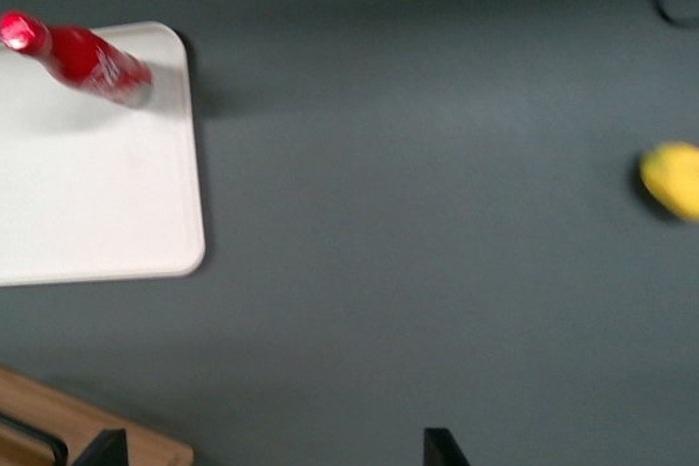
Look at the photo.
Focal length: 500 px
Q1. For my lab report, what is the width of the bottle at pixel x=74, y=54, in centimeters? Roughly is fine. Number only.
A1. 5

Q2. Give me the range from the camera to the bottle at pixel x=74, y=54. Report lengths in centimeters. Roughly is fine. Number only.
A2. 41

